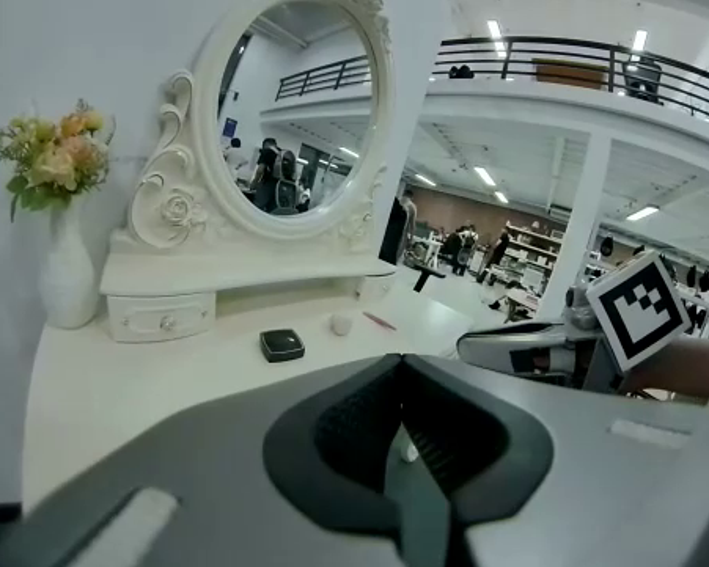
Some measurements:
| compact position in the image | (282, 344) |
| which farther the spot at pixel (222, 250) or the spot at pixel (225, 280) | spot at pixel (222, 250) |
